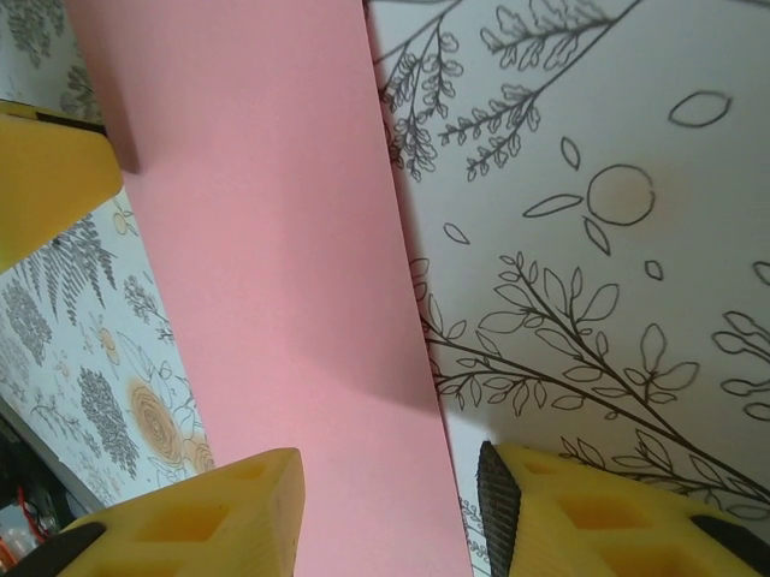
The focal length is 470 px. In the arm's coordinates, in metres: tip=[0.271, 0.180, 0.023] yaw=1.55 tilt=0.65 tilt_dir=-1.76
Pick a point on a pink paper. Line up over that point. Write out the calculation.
Pink paper: pixel (242, 111)
Where the gripper would land: (431, 431)
Gap right in the image ≈ -0.050 m
Gap up in the image ≈ 0.068 m
Image right, in the arm's axes = (cos(yaw), sin(yaw)) = (cos(1.55), sin(1.55)) = (0.021, 1.000)
Image up, in the arm's axes = (-sin(yaw), cos(yaw)) = (-1.000, 0.021)
Move = gap right · image right + gap up · image up = -0.050 · (0.021, 1.000) + 0.068 · (-1.000, 0.021) = (-0.069, -0.049) m
Target = tip + move = (0.271, 0.180) + (-0.069, -0.049) = (0.202, 0.131) m
Distance to move = √((-0.069)² + (-0.049)²) = 0.085 m
Lined up to begin with (within 0.02 m)? 0.085 ≥ 0.02, so no
